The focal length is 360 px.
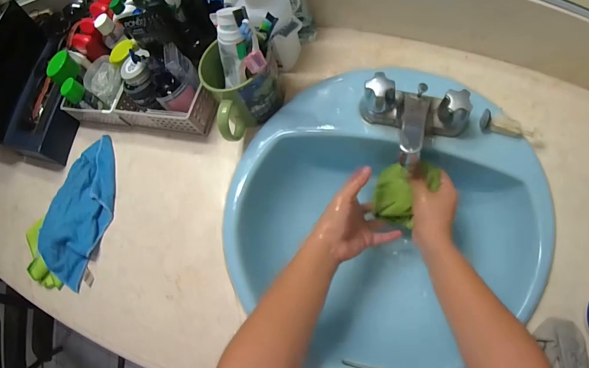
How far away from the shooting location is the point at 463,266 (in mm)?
373

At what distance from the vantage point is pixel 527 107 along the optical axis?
0.47 meters

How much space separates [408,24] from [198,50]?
33.3 centimetres

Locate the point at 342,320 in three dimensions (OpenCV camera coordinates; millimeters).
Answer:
(62, 195, 488)

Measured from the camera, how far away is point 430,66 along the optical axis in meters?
0.53

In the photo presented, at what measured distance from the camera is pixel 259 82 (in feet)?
1.52

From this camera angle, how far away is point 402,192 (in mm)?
461

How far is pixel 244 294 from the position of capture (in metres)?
0.47

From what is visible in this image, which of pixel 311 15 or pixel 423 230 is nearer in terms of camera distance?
pixel 423 230

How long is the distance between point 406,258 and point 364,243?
0.389 feet

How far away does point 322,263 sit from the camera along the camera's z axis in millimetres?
415

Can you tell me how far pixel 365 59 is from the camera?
0.55 meters

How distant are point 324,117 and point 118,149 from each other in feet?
1.27

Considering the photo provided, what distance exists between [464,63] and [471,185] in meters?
0.20

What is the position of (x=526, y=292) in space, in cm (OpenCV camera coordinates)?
(30.2, 14.5, 39.0)

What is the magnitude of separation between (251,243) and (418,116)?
0.28m

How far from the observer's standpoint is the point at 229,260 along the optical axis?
1.608 feet

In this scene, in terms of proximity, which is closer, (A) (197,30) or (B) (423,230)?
(B) (423,230)

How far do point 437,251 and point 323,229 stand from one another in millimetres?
141

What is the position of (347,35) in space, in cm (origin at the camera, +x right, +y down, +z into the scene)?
(7.7, -25.2, 57.2)
